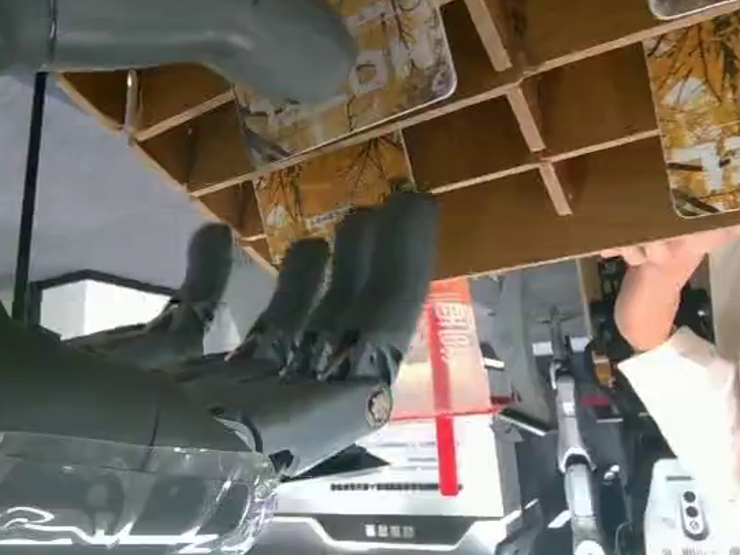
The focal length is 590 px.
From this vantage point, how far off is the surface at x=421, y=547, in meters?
5.91 m
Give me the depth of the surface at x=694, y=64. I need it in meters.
0.16 m
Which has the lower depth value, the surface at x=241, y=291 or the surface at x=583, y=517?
The surface at x=241, y=291
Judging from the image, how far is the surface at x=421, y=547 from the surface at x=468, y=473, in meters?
0.86 m
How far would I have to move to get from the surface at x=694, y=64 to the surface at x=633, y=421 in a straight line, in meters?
1.97 m
